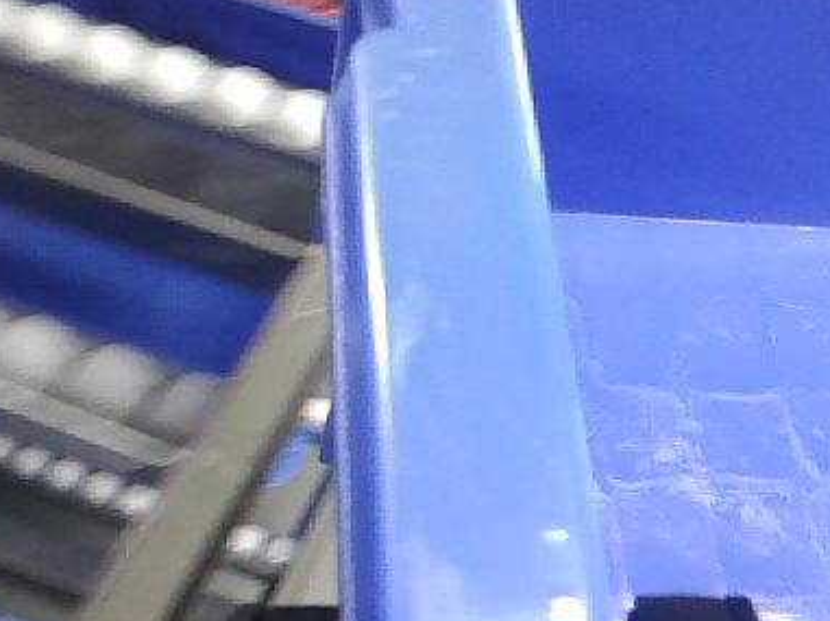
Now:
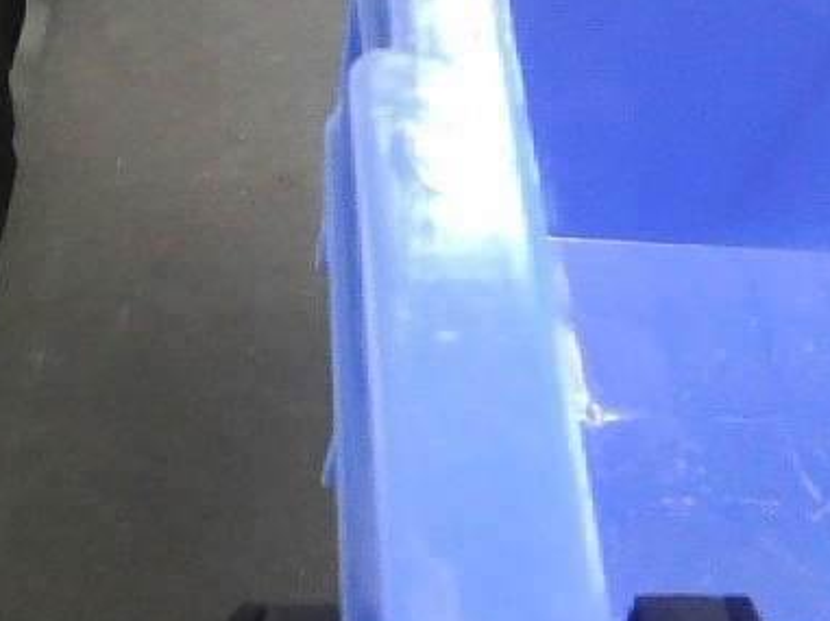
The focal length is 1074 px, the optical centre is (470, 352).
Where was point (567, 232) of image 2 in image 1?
[568, 206]
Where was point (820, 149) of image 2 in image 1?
[818, 120]
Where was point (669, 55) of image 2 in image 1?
[667, 24]
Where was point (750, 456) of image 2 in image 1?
[749, 429]
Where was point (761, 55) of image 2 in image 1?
[759, 23]
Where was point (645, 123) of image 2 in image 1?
[644, 94]
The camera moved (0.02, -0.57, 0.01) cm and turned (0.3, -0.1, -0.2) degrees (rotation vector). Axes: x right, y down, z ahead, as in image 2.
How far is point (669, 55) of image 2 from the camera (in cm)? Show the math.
In image 1: (667, 24)
Lens distortion: small
Without the rotation = (667, 24) rotated by (-0.3, 0.1, 0.2) degrees = (670, 31)
Disparity in y = 31 - 55 = -24 px
Pixels from centre = 31 - 352 = -321 px
Depth = (focal length * move down - pixels from centre * move ahead) / disparity = (1074 * (-0.57) - (-321) * 0.01) / (-24) = (-612.18 - (-3.21)) / (-24) = -608.97 / (-24) = 25.4 cm
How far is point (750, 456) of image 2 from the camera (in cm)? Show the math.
In image 1: (749, 429)
Lens distortion: small
Without the rotation = (749, 429) rotated by (-0.3, 0.1, 0.2) degrees = (751, 436)
Disparity in y = 436 - 456 = -20 px
Pixels from centre = 436 - 352 = 84 px
Depth = (focal length * move down - pixels from centre * move ahead) / disparity = (1074 * (-0.57) - 84 * 0.01) / (-20) = (-612.18 - 0.84) / (-20) = -613.02 / (-20) = 30.7 cm
